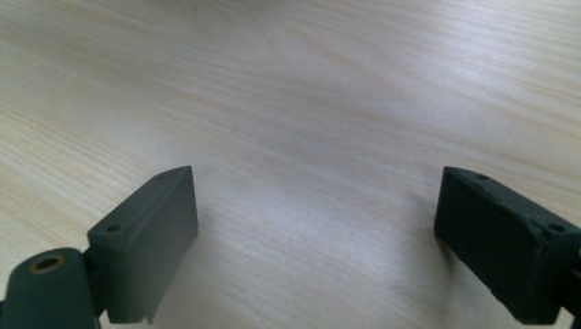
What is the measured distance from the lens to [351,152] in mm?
116

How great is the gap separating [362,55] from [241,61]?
0.187 ft

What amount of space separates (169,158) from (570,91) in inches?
6.82

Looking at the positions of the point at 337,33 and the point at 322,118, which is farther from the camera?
the point at 337,33

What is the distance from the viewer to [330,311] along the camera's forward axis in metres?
0.090

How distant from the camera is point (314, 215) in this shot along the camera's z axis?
104 mm

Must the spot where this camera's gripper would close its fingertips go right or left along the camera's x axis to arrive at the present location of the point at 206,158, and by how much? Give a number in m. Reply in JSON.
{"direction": "left", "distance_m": 0.041}

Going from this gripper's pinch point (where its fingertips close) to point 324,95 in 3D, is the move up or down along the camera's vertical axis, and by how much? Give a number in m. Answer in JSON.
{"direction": "up", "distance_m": 0.037}

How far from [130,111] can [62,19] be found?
79 millimetres

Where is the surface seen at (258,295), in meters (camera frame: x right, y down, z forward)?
(-0.010, 0.041, 0.092)

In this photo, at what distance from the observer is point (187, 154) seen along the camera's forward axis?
0.116 meters

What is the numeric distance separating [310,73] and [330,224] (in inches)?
2.78

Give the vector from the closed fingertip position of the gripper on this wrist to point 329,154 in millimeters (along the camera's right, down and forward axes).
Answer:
(6, -10, 3)

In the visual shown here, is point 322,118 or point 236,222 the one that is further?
point 322,118

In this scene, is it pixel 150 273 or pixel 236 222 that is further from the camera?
pixel 236 222

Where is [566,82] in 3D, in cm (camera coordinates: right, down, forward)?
(12.4, -3.6, 13.2)

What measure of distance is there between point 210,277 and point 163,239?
31mm

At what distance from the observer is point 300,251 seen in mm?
98

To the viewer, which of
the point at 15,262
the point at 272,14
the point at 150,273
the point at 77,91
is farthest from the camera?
the point at 272,14

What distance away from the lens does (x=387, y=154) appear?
115 millimetres

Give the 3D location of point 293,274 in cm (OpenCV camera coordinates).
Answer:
(0.1, 3.5, 9.5)

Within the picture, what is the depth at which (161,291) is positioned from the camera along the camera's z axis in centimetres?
6.9

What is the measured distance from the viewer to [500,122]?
123mm

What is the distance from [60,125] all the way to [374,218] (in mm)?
130

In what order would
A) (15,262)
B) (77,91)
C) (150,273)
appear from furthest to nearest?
(77,91)
(15,262)
(150,273)

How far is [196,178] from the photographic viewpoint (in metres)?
0.111

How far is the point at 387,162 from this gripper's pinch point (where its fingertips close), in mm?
29
